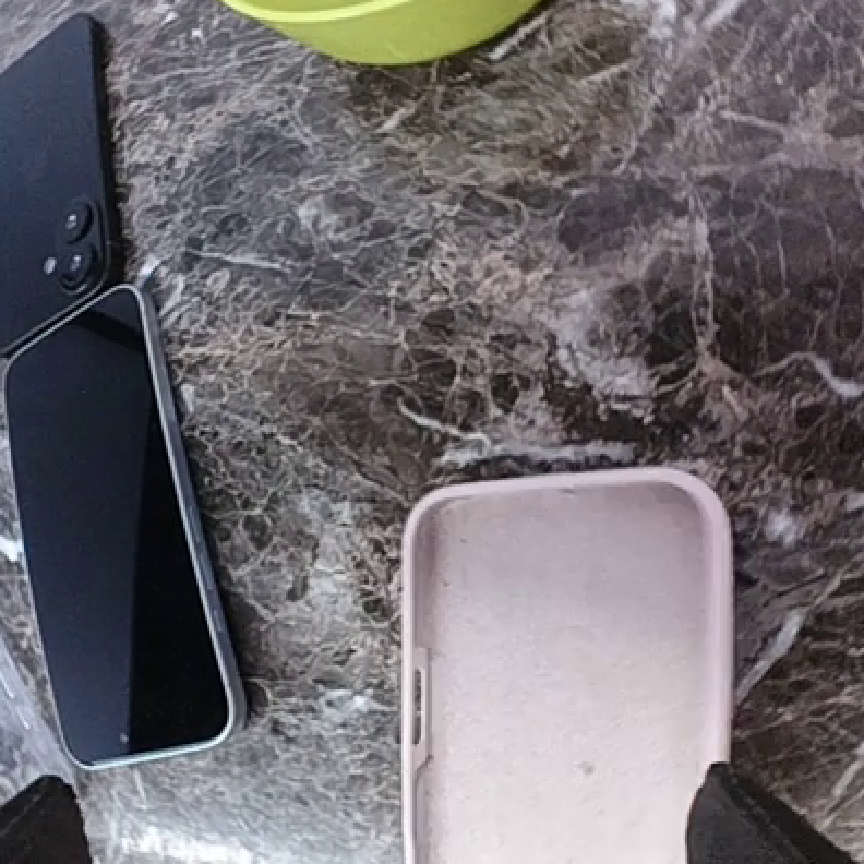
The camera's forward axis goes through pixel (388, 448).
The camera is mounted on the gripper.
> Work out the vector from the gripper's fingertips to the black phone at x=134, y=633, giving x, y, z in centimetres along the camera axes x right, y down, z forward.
(-7.5, 0.2, 11.4)
